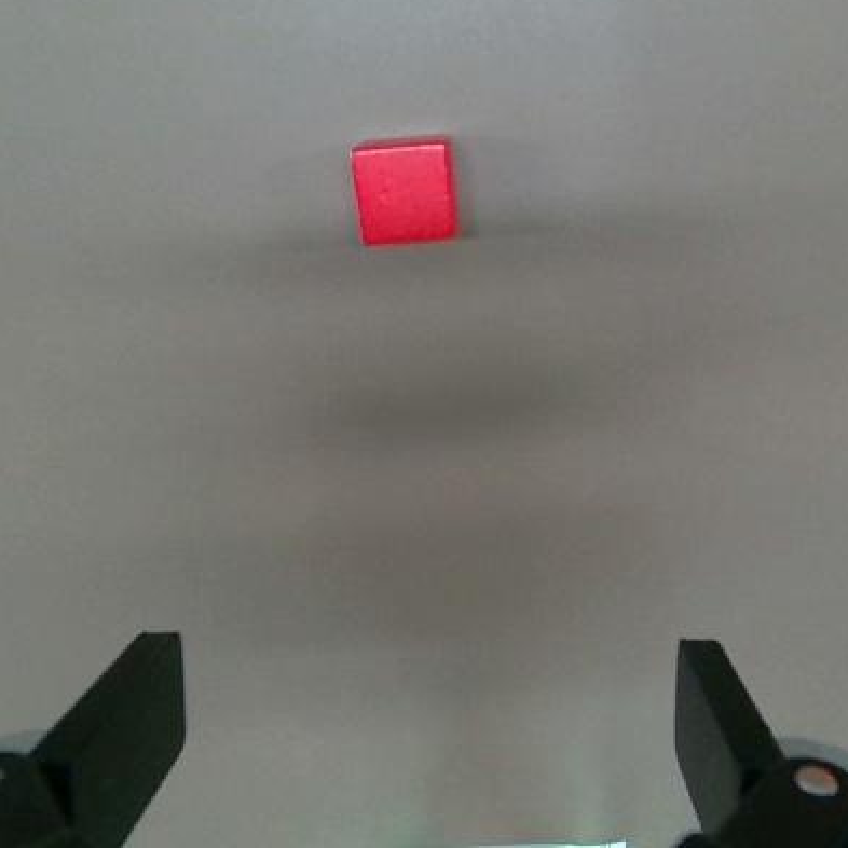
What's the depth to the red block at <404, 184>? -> ~42.2 cm.
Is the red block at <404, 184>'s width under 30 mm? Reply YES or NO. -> NO.
